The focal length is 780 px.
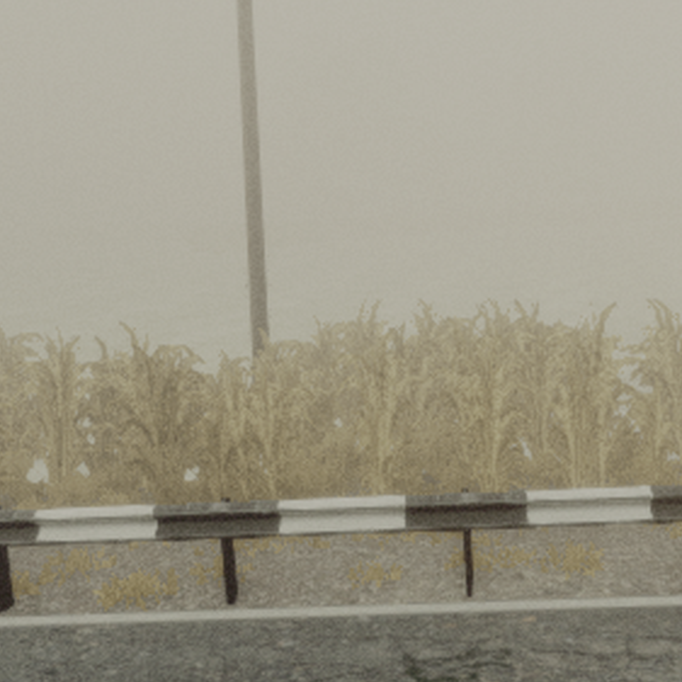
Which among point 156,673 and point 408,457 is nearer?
point 156,673

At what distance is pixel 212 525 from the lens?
6667 millimetres

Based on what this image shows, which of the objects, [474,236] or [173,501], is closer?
[173,501]

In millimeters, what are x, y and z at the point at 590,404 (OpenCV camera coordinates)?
(2690, 660, 8100)

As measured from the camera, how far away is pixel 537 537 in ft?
25.3

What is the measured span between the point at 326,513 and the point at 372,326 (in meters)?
6.44

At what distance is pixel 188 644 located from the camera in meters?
6.15

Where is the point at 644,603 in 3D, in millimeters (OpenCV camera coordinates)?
(2415, 2053, 6068)

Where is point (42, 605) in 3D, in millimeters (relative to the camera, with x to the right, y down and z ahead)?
(-2566, 2292, 7334)

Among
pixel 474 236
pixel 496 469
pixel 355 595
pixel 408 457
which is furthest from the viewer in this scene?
pixel 474 236

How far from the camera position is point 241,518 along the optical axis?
664cm

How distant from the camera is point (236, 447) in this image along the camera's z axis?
8582 mm

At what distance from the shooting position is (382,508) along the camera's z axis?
251 inches

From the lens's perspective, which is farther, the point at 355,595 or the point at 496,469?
the point at 496,469

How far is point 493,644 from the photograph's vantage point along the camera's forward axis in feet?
18.7

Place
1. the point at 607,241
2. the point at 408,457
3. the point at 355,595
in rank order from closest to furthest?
the point at 355,595, the point at 408,457, the point at 607,241

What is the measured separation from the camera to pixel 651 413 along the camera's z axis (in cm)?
796

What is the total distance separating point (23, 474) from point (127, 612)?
147 inches

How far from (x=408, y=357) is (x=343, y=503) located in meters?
4.33
